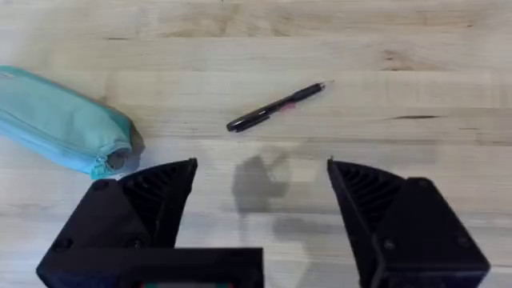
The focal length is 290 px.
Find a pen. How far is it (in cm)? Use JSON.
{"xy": [275, 107], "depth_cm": 36.7}
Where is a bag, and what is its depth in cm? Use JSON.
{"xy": [65, 120], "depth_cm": 32.7}
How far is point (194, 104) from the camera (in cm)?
38.5
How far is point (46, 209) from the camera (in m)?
0.392
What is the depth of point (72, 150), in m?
0.309
